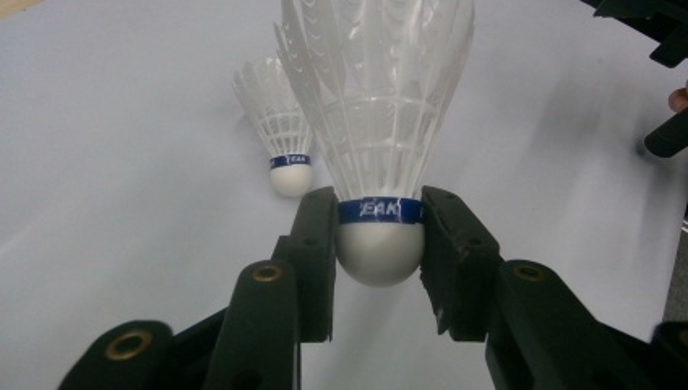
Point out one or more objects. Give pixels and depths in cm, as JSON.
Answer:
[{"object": "held shuttlecock", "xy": [382, 153], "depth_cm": 7.7}]

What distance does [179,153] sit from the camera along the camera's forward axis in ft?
0.758

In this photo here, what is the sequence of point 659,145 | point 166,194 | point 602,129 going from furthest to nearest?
point 602,129 > point 659,145 > point 166,194

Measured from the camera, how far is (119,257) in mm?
196

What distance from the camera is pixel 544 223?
251 mm

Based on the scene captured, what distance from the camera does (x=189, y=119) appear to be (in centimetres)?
24.4

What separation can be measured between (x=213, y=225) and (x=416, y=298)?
0.131m

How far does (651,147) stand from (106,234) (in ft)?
1.334

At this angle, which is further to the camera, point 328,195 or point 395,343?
point 395,343

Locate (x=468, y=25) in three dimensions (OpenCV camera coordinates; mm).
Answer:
(29, -39, 80)

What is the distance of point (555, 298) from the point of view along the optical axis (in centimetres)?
6.3

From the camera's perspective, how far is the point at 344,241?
8.7 cm

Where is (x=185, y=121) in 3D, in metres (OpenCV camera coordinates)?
(-0.109, -0.051, 0.243)

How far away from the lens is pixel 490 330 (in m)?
0.073

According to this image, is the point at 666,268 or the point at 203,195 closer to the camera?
the point at 203,195

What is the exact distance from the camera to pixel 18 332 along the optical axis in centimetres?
17.3

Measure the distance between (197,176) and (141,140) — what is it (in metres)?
0.046

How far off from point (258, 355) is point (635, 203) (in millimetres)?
328
